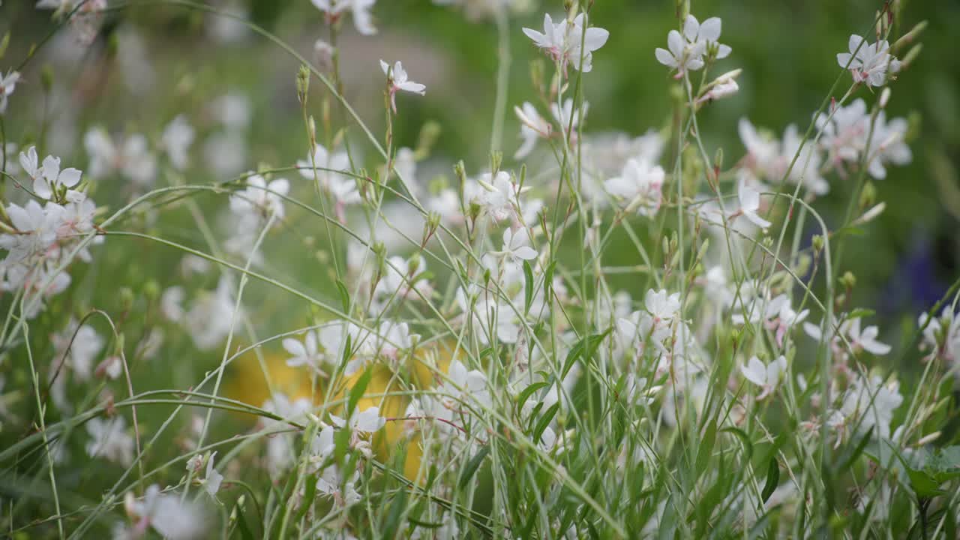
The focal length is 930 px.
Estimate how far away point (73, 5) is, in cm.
40.6
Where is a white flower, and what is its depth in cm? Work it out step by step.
Pixel: (569, 41)
Edge pixels: (523, 31), (599, 48)
Size in the image = √((599 − 523)² + (48 − 31)²) = 78 px
Actual size ≈ 3.0 cm
Distance = focal length × actual size ÷ size in the image = 930 × 3.0 ÷ 78 = 35.8 cm
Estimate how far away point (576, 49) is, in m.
0.365
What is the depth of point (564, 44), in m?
0.362
